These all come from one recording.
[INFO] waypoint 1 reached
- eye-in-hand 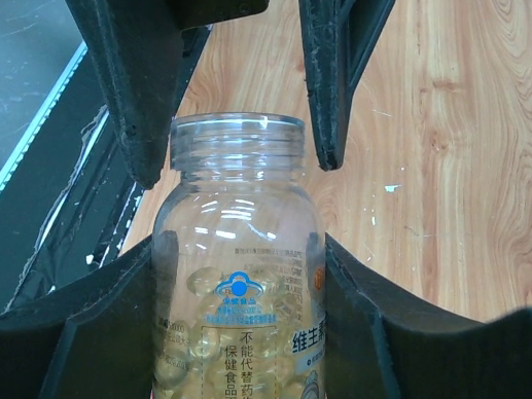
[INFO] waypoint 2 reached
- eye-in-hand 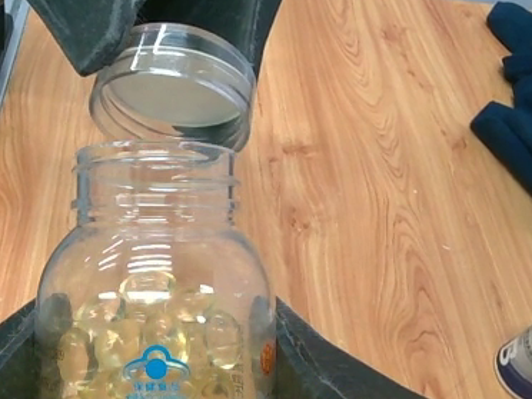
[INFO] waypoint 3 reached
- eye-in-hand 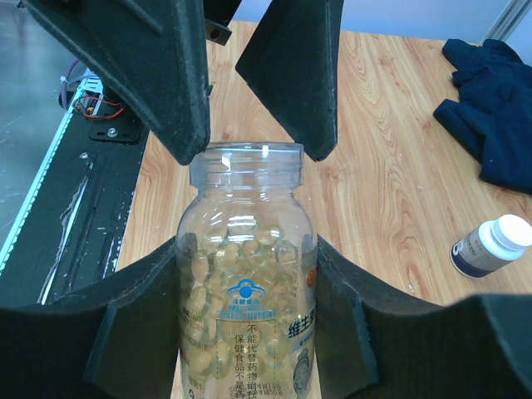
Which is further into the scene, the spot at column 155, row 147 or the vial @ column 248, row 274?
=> the spot at column 155, row 147
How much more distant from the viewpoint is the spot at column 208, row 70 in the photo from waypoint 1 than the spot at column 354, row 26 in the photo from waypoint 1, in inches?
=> 12.0 inches
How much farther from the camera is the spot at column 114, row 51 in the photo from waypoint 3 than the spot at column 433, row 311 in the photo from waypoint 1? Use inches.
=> 0.9 inches
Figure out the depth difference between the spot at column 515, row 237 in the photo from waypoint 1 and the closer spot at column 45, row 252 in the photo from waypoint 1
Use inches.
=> 2.3 inches
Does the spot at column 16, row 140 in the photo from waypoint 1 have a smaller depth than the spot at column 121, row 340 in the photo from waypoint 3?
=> no
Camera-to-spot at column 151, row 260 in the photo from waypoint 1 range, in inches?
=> 4.5 inches
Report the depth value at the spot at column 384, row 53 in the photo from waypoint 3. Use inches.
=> 26.7 inches
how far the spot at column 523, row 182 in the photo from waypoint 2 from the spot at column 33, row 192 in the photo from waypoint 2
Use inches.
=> 18.6 inches
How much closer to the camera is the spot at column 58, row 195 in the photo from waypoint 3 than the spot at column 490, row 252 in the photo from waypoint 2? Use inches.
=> 4.9 inches
